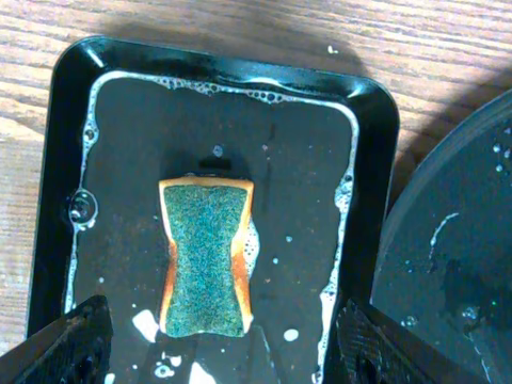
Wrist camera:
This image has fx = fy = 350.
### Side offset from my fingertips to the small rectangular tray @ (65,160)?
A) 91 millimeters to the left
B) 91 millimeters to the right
A

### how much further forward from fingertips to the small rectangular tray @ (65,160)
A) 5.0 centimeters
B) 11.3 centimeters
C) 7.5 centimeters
B

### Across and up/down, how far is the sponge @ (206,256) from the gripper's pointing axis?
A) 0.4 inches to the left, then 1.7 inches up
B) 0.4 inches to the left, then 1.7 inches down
B

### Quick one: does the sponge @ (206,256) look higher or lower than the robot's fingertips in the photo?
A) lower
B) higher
B

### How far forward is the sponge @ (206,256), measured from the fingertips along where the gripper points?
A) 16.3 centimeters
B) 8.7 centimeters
B

